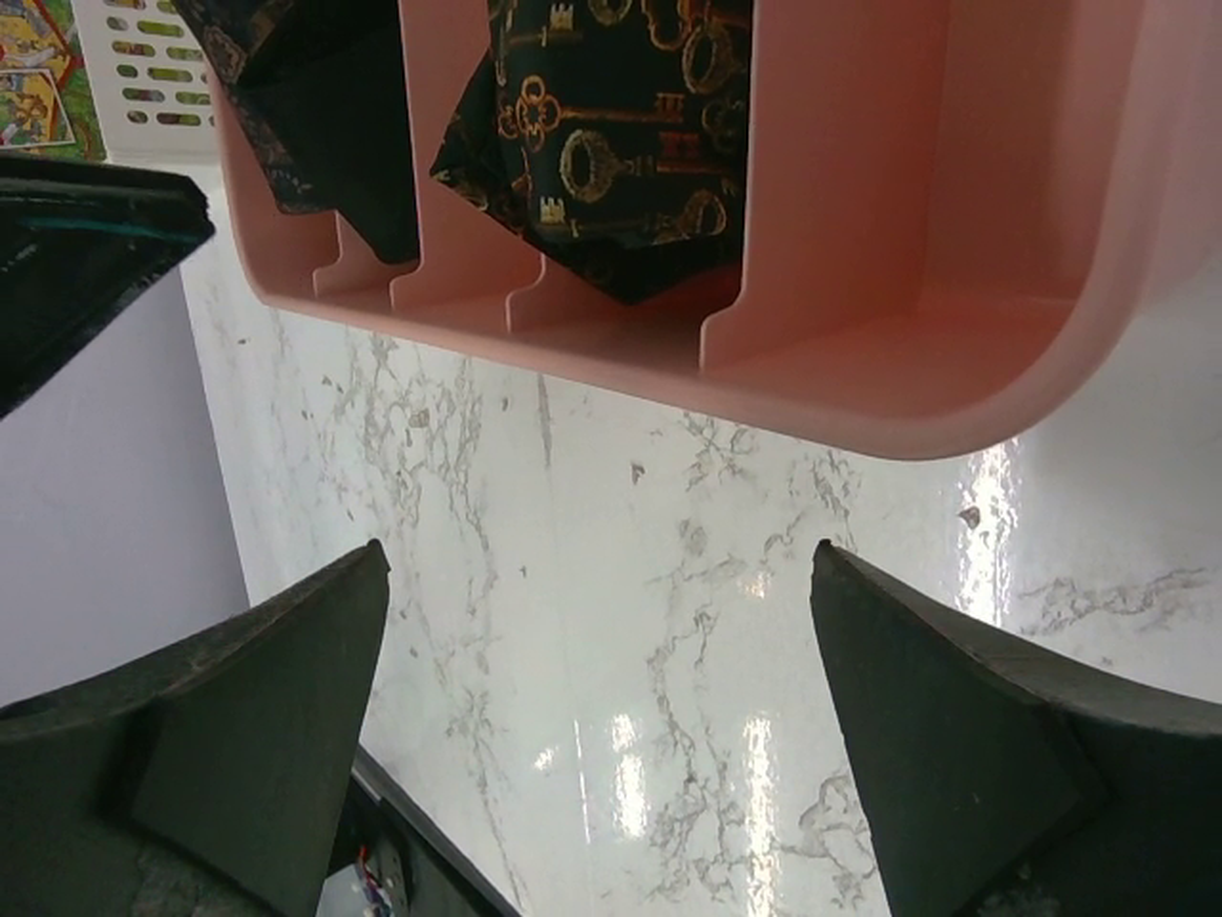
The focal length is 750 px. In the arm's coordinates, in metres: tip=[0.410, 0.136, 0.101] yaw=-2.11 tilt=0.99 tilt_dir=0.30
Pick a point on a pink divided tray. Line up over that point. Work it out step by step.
Pink divided tray: at (986, 176)
Going straight down, the gripper lands at: (841, 476)
Error right in the image ≈ 0.033 m
Error up in the image ≈ 0.076 m
Image right, in the arm's axes = (cos(yaw), sin(yaw)) = (cos(-2.11), sin(-2.11)) = (-0.513, -0.858)
Image up, in the arm's axes = (-sin(yaw), cos(yaw)) = (0.858, -0.513)
Move = error right * image right + error up * image up = 0.033 * (-0.513, -0.858) + 0.076 * (0.858, -0.513) = (0.048, -0.067) m
Target = tip + move = (0.410, 0.136) + (0.048, -0.067) = (0.458, 0.069) m
Distance to move = sqrt(0.048^2 + (-0.067)^2) = 0.082 m
Lined up to begin with (within 0.02 m)? 0.082 >= 0.02, so no
